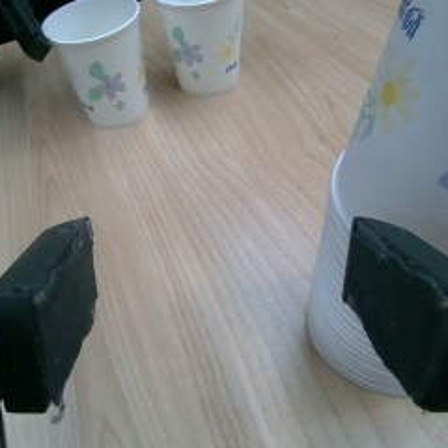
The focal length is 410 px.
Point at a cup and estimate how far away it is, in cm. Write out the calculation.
Position in the image: (88, 51)
Opposite edges: (64, 66), (142, 59)
Span in the image = √((142 − 64)² + (66 − 59)²) = 78 px
Real span ≈ 5.7 cm
Depth = focal length × real span / span in the image = 410 × 5.7 / 78 = 30.0 cm
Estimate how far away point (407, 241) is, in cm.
8.7
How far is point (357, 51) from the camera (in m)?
0.36
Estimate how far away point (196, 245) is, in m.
0.25
